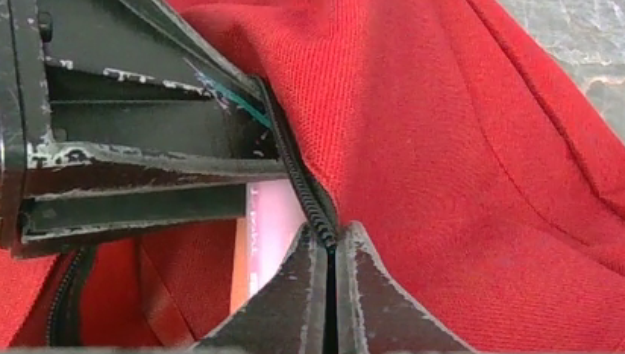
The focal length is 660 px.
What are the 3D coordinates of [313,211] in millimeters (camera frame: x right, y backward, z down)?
(0, -154, 8)

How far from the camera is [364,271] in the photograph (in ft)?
0.361

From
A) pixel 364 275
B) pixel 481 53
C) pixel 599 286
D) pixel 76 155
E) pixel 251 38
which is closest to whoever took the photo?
pixel 364 275

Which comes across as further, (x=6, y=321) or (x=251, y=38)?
(x=6, y=321)

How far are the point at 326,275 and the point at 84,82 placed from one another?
0.084m

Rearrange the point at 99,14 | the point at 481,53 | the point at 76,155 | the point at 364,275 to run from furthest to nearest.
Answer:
the point at 481,53 → the point at 99,14 → the point at 76,155 → the point at 364,275

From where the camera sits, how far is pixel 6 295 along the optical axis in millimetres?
249

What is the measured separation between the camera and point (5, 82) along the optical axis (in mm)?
137

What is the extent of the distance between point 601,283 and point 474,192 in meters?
0.076

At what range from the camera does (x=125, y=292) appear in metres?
0.268

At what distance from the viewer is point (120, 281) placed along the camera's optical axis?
0.267m

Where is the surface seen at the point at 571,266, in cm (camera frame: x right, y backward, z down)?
(12.5, -31.2, 4.3)

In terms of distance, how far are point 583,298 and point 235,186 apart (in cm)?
19.5

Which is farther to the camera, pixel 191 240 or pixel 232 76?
pixel 191 240

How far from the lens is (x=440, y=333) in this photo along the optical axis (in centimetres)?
8.4

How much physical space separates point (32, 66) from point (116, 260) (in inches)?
5.43

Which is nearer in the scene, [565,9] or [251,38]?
[251,38]

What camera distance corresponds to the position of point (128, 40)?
0.171 m

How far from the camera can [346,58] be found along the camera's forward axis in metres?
0.188

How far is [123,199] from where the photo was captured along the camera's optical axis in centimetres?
18.4

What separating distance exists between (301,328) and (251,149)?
0.101 metres

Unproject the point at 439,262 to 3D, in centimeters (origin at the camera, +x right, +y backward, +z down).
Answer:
(5.6, -28.9, 3.7)

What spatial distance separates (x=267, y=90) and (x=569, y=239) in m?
0.212
